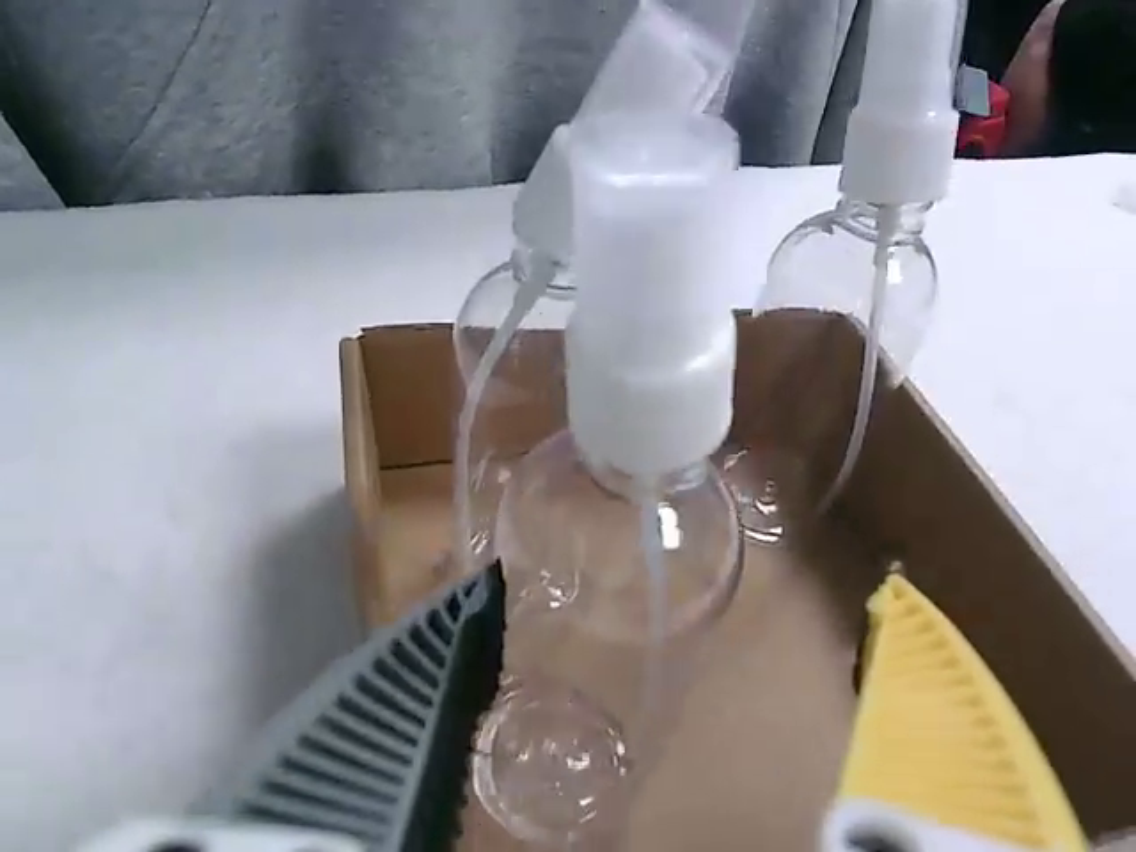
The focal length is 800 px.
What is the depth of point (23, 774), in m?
0.17
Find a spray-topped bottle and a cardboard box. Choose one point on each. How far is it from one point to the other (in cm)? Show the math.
Spray-topped bottle: pixel (858, 261), depth ≈ 18.7 cm
Cardboard box: pixel (742, 780), depth ≈ 19.1 cm
Difference across the image ≈ 12.5 cm
Depth difference = 19.1 − 18.7 = 0.4 cm
Total distance = √(difference across the image² + depth difference²) = √(12.5² + 0.4²) = 12.5 cm
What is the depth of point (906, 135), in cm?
16.5
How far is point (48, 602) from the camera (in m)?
0.20
